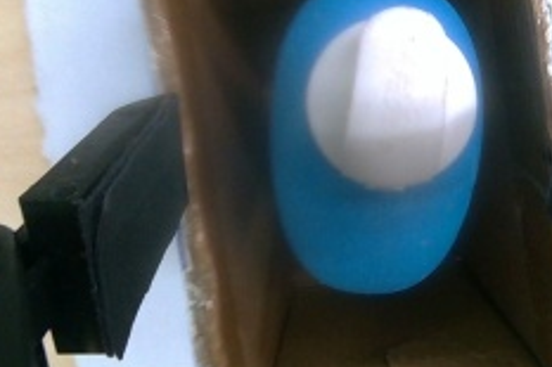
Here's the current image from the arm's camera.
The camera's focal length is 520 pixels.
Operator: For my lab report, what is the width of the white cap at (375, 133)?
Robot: About 3.1 cm.
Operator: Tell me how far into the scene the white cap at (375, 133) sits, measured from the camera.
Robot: 9.4 cm from the camera.
